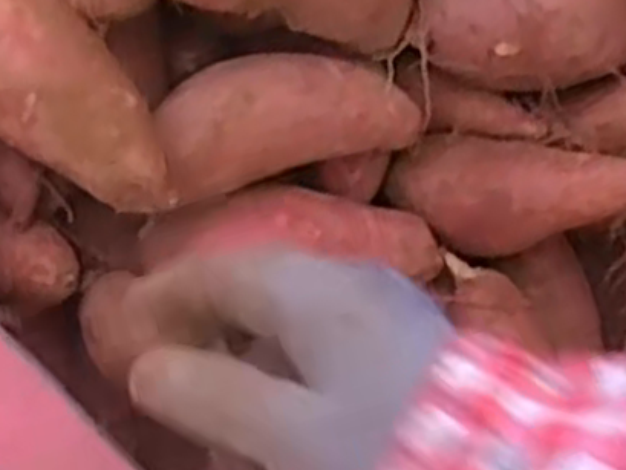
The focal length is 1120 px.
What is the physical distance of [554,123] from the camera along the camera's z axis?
0.550m

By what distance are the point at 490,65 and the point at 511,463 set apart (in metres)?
0.267

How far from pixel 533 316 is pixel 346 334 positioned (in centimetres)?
24.0

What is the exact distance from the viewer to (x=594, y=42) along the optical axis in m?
0.512

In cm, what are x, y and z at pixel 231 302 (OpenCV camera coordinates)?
(-2.6, 2.1, 35.3)

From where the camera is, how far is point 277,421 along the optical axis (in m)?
0.330

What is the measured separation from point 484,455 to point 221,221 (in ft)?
0.790

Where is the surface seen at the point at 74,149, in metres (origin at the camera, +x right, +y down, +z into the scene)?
(-0.097, -0.035, 0.451)

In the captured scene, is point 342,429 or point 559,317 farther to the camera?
point 559,317

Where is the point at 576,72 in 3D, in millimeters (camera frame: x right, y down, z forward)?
(122, -75, 518)

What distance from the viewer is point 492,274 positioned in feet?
1.783

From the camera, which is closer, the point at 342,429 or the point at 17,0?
the point at 342,429

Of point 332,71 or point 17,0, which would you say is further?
point 332,71

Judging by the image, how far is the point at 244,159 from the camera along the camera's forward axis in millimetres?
494

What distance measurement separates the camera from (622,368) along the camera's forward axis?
0.329 m

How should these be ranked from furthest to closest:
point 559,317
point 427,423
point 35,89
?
point 559,317, point 35,89, point 427,423

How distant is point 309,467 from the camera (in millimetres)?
325

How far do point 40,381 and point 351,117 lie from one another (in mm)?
196

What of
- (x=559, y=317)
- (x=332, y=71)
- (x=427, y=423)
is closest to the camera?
(x=427, y=423)

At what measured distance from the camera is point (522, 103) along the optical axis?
55.2 centimetres

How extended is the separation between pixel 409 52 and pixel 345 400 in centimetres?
25.5

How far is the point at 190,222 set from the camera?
52.1 cm

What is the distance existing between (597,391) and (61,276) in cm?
27.0
